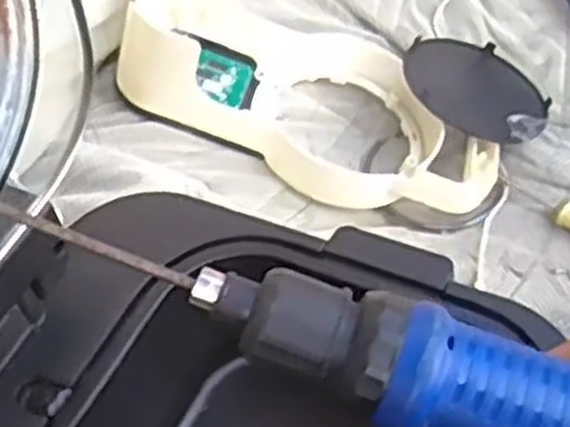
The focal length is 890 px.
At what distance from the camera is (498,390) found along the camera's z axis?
269mm

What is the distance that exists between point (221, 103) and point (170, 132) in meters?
0.050

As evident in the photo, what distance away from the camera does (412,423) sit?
0.266 metres

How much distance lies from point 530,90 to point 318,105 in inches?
8.12

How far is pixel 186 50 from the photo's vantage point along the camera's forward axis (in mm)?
697

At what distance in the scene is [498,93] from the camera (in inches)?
32.62

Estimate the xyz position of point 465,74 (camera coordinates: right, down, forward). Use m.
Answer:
(0.171, -0.132, 0.828)

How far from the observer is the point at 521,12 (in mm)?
877

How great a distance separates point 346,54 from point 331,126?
0.074m

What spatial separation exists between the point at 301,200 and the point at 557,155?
0.240 meters

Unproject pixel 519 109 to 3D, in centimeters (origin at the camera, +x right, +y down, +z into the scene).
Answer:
(21.7, -9.6, 81.0)

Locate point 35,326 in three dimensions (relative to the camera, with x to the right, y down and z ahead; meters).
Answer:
(-0.146, 0.066, 0.533)

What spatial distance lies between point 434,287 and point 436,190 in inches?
9.88

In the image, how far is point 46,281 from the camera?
0.521 m

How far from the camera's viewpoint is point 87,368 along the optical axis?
1.710 ft

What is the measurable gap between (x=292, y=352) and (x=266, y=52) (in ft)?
1.918

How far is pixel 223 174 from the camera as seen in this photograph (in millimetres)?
732

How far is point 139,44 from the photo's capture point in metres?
0.706
